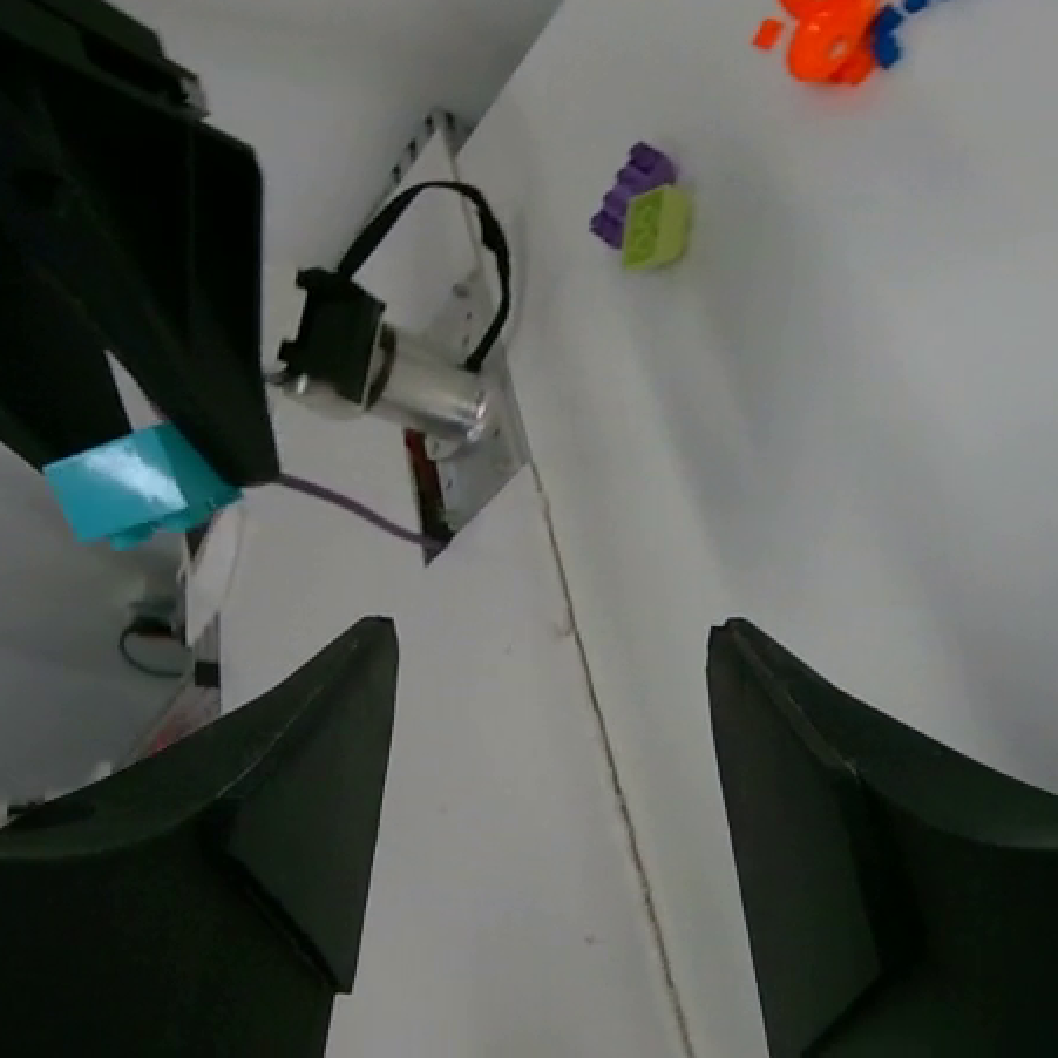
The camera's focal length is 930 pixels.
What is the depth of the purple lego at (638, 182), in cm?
55.4
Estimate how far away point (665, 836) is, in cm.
45.2
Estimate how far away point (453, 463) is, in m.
0.672
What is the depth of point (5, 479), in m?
1.134
